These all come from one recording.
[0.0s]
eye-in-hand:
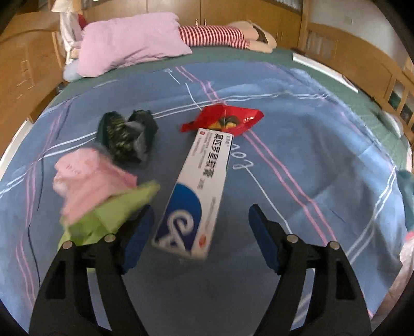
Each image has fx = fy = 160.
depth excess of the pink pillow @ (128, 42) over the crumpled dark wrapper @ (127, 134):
29.7 cm
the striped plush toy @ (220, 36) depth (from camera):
66.6 cm
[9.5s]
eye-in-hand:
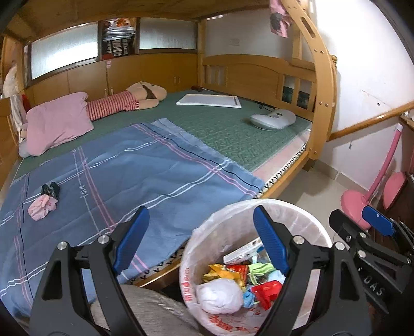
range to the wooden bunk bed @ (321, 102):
53.8 cm
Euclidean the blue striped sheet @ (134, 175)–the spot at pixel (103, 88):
123.3 cm
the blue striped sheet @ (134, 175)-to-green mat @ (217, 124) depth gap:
35.9 cm
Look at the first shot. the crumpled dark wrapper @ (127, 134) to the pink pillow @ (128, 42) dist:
59.8 cm
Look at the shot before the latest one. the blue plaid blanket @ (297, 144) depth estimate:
19.9 cm
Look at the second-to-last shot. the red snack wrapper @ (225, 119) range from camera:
18.0 cm
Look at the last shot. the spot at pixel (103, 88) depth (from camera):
113.8 cm
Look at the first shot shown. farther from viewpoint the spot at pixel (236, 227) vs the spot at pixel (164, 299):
the spot at pixel (236, 227)
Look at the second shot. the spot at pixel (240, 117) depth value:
93.2 cm
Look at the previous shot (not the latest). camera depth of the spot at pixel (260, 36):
68.5 cm
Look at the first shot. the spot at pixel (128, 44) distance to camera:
44.6 cm
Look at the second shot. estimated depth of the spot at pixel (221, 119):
88.3 cm
